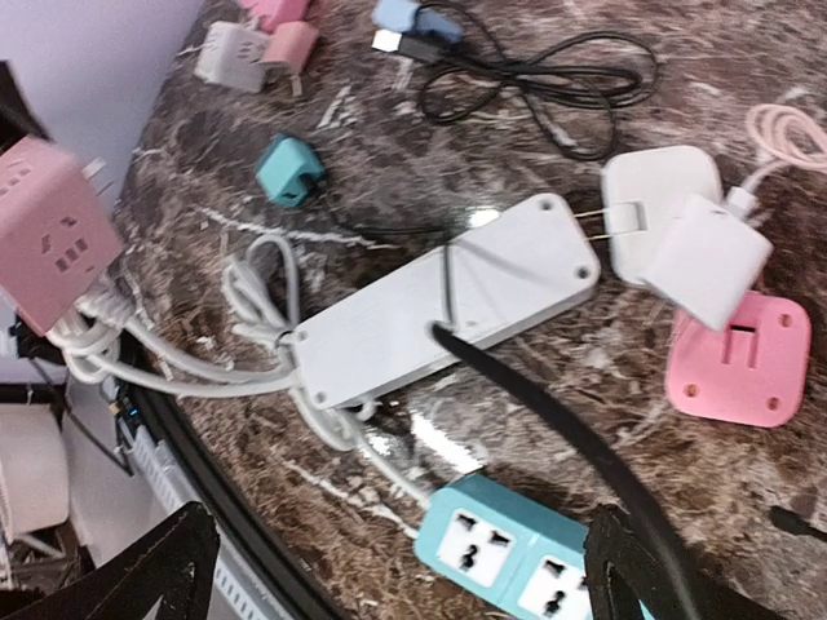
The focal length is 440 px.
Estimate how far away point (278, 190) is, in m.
0.305
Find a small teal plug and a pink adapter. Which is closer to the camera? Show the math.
Small teal plug: at (287, 172), depth ≈ 30.0 cm
Pink adapter: at (735, 362), depth ≈ 15.1 cm
Depths: 15.1 < 30.0
Closer to the camera: pink adapter
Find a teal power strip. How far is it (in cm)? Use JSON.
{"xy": [518, 550], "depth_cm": 18.2}
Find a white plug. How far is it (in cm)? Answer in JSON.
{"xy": [659, 193], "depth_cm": 17.5}
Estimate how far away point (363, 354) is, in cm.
21.9
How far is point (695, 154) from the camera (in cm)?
16.5
